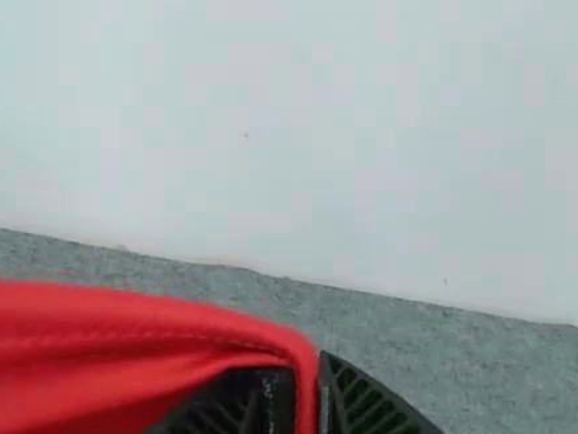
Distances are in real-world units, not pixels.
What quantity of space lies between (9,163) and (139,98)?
0.116 metres

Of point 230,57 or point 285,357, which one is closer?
point 285,357

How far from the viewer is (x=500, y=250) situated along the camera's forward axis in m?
0.577

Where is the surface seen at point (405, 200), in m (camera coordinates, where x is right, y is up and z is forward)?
(0.105, 0.015, 0.534)

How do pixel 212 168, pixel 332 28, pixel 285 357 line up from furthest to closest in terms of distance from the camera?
1. pixel 212 168
2. pixel 332 28
3. pixel 285 357

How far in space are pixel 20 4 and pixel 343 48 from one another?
22.0cm

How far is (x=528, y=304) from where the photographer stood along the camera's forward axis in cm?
62.6

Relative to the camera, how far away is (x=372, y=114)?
0.483m

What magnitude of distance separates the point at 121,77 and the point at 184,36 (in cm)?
5.7

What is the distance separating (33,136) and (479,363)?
0.407 meters

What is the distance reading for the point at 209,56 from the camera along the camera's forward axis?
45.2 centimetres

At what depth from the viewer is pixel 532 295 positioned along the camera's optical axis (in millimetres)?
618

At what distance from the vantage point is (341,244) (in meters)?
0.558

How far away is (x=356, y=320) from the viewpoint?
505 mm

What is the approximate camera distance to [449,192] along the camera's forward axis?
0.532 metres

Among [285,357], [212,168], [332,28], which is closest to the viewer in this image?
[285,357]

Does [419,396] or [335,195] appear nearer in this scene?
[419,396]

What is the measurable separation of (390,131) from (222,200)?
155 millimetres

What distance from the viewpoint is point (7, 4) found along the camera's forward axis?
427 mm

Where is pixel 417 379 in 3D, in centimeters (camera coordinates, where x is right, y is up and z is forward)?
(10.4, -13.1, 46.9)

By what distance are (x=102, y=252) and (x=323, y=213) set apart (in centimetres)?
18.7

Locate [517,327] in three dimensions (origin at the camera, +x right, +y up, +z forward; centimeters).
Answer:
(22.4, -10.8, 56.3)
